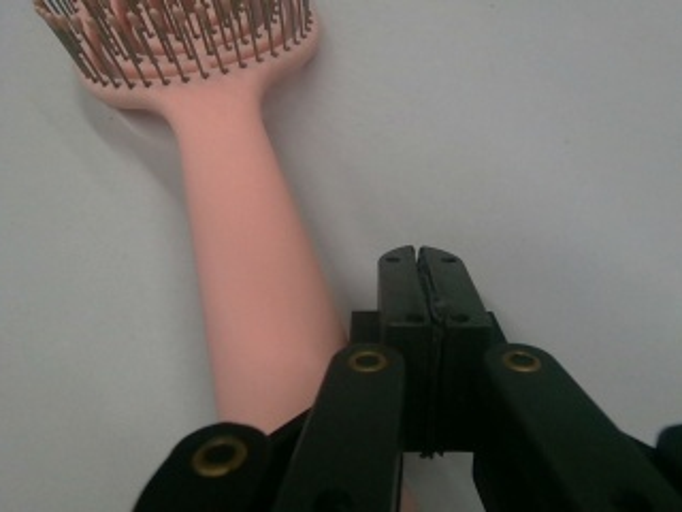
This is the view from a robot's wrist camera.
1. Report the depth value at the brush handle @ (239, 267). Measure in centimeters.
9.1
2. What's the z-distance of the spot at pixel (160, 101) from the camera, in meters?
0.110
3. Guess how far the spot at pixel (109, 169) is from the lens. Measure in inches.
5.3
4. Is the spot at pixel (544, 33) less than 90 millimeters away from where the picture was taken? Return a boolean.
False
